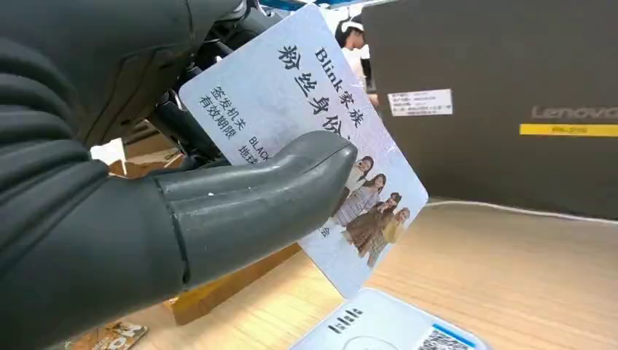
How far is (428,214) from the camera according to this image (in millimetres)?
354

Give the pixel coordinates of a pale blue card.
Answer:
(280, 98)
